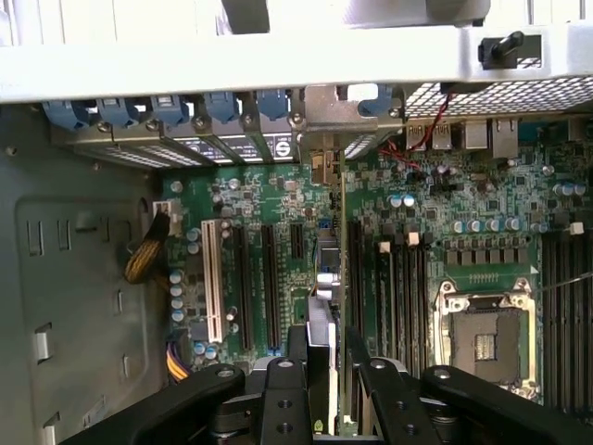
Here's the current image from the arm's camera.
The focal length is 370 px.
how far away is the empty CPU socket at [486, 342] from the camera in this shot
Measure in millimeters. 268 mm
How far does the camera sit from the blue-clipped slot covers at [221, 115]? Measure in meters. 0.14 m
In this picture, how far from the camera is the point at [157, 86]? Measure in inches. 4 in
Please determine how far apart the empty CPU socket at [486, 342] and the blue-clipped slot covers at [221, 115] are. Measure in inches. 10 in
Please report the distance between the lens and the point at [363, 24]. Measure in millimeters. 273 mm
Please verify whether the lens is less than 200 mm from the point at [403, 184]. No
